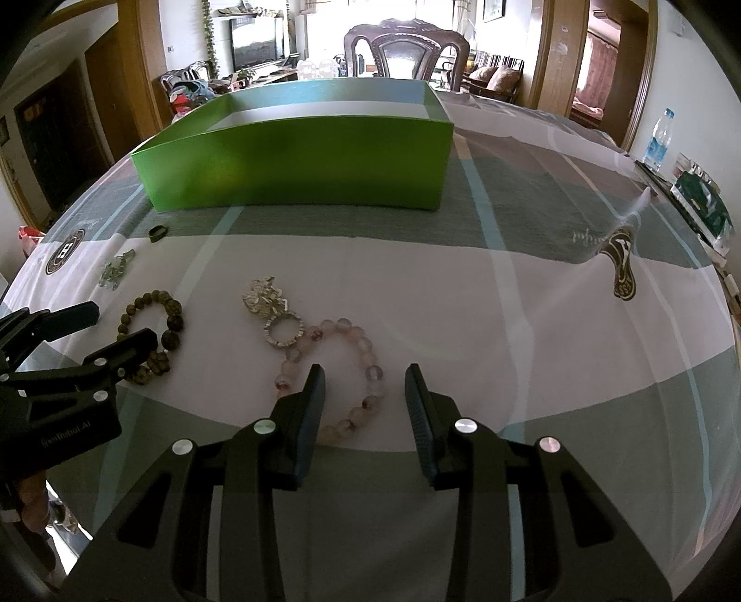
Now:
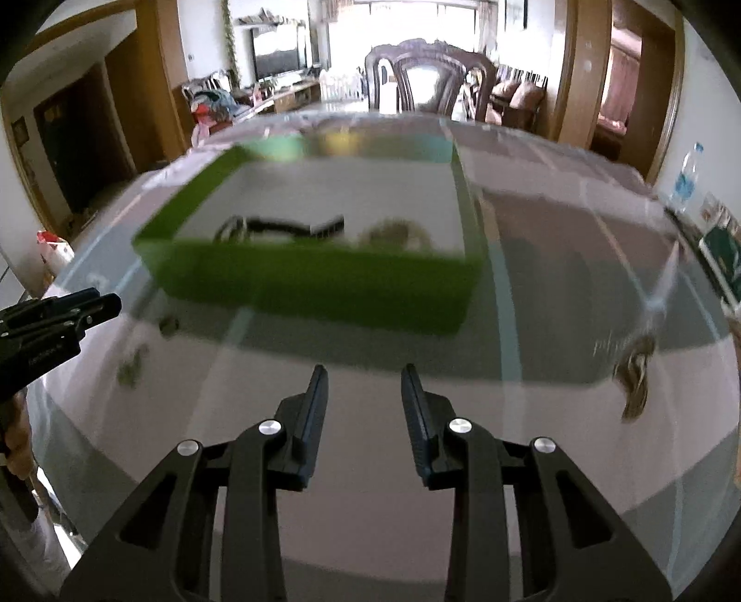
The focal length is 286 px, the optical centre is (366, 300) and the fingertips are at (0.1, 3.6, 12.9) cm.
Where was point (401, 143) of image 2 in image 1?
[379, 85]
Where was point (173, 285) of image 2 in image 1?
[165, 203]
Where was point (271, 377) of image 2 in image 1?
[258, 251]
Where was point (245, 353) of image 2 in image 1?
[232, 236]
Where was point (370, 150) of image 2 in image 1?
[350, 92]
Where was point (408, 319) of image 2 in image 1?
[390, 194]
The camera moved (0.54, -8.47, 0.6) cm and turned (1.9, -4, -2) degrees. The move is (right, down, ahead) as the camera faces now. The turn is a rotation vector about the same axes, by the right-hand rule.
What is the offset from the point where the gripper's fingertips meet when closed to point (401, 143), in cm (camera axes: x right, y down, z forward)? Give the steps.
Same point in image 1: (379, 85)
Lens distortion: too large to triangulate
Depth: about 28.7 cm
Right of the camera: about 4.0 cm
Down from the camera: about -17.8 cm
From the fingertips = (right, down, depth) - fingertips = (4.0, -17.8, 28.7) - (0.1, 3.6, 12.9) = (3.9, -21.4, 15.8) cm
Between the fingers? no
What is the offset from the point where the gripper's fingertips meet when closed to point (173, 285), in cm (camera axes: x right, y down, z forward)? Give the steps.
Same point in image 1: (165, 203)
Lens distortion: too large to triangulate
Depth: about 21.7 cm
Right of the camera: about -17.6 cm
Down from the camera: about -1.4 cm
From the fingertips = (right, down, depth) - fingertips = (-17.6, -1.4, 21.7) - (0.1, 3.6, 12.9) = (-17.7, -5.0, 8.8) cm
Between the fingers? no
